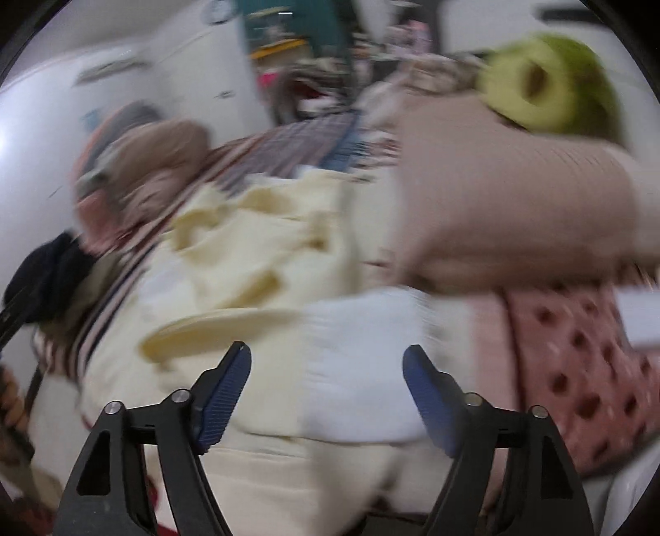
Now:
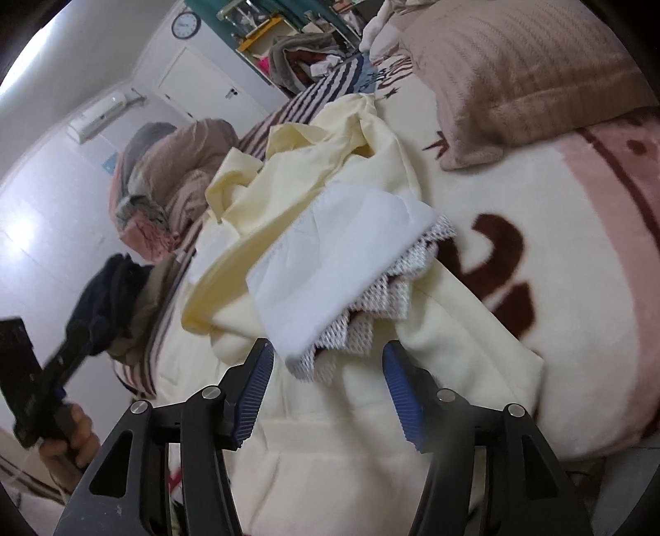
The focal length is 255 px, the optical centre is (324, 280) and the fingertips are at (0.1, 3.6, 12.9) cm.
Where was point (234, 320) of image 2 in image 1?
[184, 367]
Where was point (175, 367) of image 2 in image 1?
[109, 372]
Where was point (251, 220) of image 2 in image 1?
[204, 267]
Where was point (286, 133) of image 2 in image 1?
[258, 196]
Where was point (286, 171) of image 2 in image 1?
[247, 236]
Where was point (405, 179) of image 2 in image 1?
[337, 298]
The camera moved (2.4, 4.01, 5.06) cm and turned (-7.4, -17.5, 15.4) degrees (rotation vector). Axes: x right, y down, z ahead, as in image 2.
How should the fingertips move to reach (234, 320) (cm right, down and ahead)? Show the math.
Same point in image 1: (184, 367)
Lens distortion: too large to triangulate
Estimated depth ≈ 17.5 cm
Right of the camera ≈ -6.5 cm
Down from the camera ≈ 2.9 cm
From the fingertips = (right, down, depth) − fingertips = (-6.5, 2.9, 17.5) − (0.1, 3.6, 12.9) = (-6.6, -0.7, 4.6) cm
Would the fingertips close on that exact spot? no
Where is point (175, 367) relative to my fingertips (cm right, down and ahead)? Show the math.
Same point in image 1: (109, 372)
Lens distortion: too large to triangulate
Estimated depth ≈ 27.1 cm
Right of the camera ≈ -19.0 cm
Down from the camera ≈ 11.0 cm
From the fingertips = (right, down, depth) − fingertips = (-19.0, 11.0, 27.1) − (0.1, 3.6, 12.9) = (-19.1, 7.4, 14.2) cm
Would the fingertips close on that exact spot? no
